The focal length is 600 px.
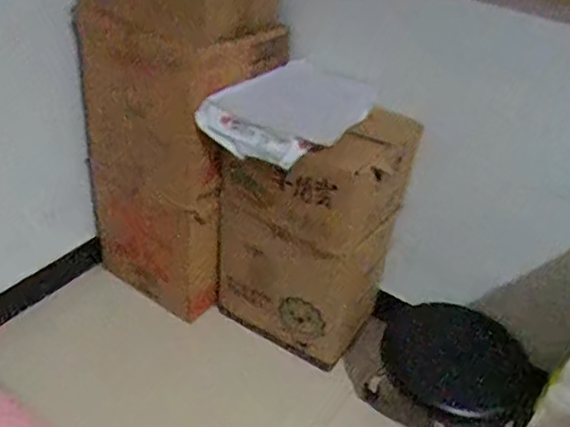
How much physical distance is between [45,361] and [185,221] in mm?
504

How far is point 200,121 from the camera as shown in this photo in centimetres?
119.7

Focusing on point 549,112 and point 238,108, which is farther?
point 238,108

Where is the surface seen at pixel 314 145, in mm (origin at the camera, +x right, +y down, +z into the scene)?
(55, -127, 1109)

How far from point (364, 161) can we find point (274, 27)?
349 millimetres

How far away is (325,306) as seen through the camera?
131.3 cm

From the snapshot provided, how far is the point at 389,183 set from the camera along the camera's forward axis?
123.0 centimetres

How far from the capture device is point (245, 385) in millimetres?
1439

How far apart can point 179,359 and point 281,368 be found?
261 mm

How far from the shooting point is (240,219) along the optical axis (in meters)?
1.301

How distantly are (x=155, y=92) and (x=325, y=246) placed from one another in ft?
1.547

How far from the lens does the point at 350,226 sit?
1.199 m

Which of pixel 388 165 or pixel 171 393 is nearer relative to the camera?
pixel 388 165

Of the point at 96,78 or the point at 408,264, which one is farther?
the point at 408,264

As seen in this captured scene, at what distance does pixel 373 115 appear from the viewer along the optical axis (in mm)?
1154

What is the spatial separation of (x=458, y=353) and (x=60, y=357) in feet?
3.115

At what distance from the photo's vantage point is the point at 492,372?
1.185 metres

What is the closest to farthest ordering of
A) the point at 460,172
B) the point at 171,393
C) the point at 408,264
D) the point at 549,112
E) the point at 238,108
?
the point at 549,112 → the point at 238,108 → the point at 460,172 → the point at 171,393 → the point at 408,264

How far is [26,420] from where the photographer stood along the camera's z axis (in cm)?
71.3

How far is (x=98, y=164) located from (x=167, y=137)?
0.827 feet

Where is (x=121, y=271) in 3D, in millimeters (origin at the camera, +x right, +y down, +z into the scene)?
(-424, 150, 1552)

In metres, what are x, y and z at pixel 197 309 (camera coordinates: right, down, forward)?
(-0.217, 0.237, 1.478)

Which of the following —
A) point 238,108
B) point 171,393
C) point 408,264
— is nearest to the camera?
point 238,108
